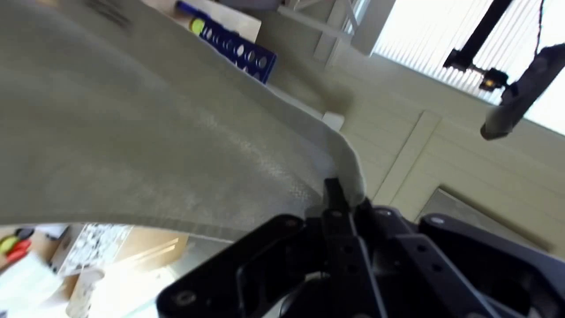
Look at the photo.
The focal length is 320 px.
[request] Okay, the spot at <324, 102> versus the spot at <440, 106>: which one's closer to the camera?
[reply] The spot at <440, 106> is nearer.
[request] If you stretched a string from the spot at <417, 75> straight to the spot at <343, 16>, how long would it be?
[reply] The distance is about 1.5 ft.
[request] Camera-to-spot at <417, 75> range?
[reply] I'd say 5.0 ft.
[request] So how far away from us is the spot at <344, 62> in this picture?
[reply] Approximately 5.4 ft.
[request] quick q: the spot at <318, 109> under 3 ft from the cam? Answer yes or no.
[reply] no
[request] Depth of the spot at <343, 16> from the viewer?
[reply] It's about 5.2 ft away.
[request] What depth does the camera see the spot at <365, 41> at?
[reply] The spot at <365, 41> sits about 4.7 ft away.
